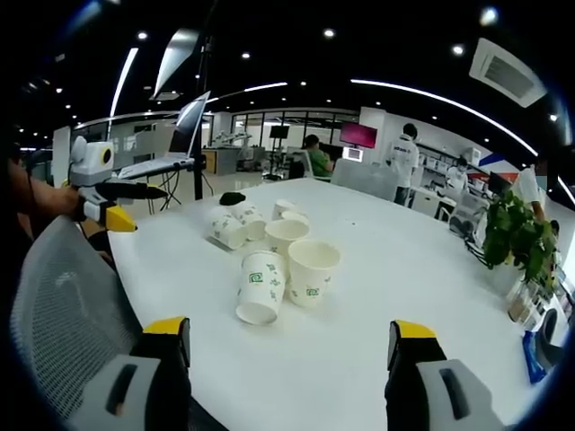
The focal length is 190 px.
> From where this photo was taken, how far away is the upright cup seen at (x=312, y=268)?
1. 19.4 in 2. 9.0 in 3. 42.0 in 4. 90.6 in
2
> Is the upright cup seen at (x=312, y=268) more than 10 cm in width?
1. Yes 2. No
2
